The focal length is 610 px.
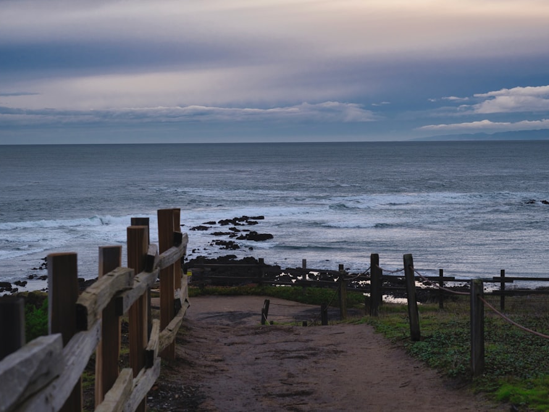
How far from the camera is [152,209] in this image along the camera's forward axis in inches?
2510

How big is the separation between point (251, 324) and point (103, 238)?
91.0 ft

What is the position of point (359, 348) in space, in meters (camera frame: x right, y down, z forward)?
(1.53, 2.57, 10.96)

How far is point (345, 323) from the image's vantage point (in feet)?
47.4

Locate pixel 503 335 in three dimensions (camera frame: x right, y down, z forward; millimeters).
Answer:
(3842, 2165, 10236)

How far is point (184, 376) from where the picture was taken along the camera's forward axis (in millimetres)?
8336

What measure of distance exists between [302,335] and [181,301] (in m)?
4.01

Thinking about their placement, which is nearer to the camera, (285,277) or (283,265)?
(285,277)

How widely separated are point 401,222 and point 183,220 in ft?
64.7

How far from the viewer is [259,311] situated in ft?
71.4

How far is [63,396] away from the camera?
8.80ft

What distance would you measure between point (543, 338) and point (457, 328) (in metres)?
1.74

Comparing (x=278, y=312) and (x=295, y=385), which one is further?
(x=278, y=312)

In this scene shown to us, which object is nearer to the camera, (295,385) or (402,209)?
(295,385)

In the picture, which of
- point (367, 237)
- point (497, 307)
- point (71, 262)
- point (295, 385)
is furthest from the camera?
point (367, 237)

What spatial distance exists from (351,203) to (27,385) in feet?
220

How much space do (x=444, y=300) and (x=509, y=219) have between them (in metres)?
31.8

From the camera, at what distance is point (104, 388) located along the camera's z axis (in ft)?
15.0

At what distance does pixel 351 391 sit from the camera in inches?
320

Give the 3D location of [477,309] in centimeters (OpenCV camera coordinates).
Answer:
(268, 136, 807)

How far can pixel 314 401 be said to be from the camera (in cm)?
770

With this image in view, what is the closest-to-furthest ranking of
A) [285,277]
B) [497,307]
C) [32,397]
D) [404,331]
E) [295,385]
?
[32,397], [295,385], [404,331], [497,307], [285,277]

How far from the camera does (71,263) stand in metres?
3.20
